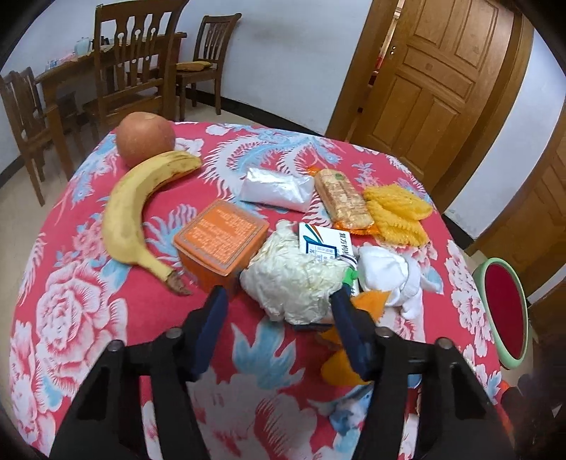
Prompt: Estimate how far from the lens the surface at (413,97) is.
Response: ~1086 millimetres

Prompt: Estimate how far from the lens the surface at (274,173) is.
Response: ~204 millimetres

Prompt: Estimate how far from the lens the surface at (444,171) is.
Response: ~1170 millimetres

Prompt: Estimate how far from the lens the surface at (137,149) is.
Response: ~182 millimetres

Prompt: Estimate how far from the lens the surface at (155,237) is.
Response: ~167 millimetres

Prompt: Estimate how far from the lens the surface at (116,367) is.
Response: ~49 millimetres

